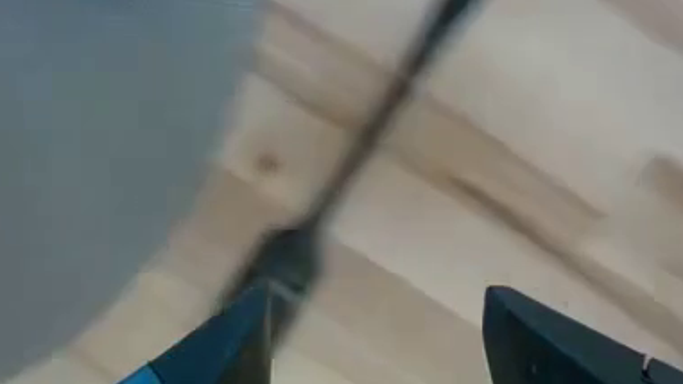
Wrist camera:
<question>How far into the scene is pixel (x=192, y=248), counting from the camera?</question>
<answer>205 mm.</answer>
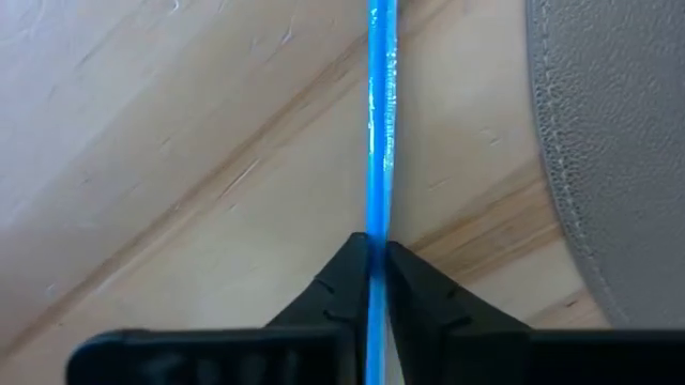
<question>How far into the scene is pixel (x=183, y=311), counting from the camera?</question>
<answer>111 mm.</answer>
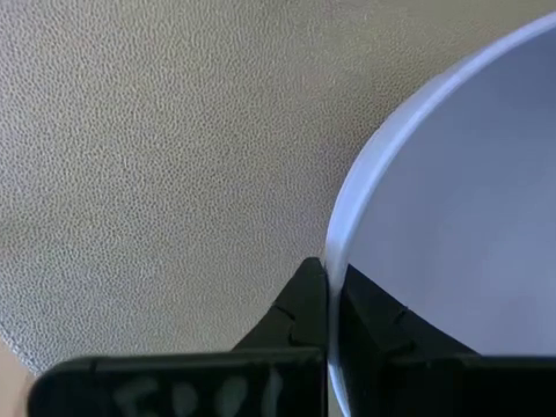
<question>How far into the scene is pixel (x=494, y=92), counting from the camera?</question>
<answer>117 mm.</answer>
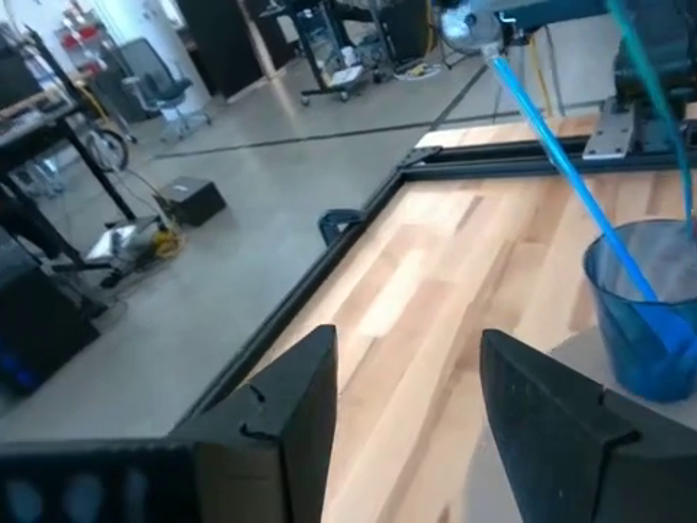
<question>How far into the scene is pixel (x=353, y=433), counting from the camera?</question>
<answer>421 mm.</answer>
